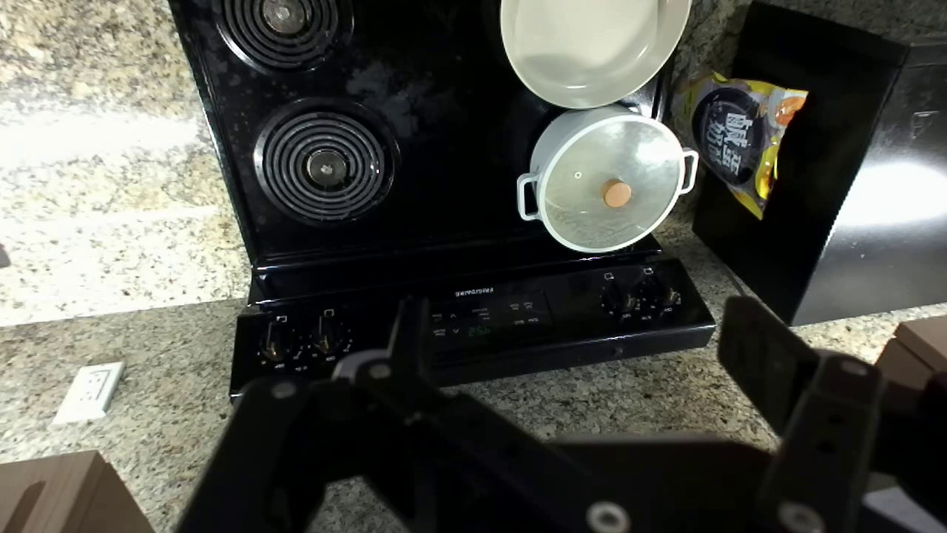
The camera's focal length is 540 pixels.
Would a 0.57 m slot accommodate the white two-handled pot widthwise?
yes
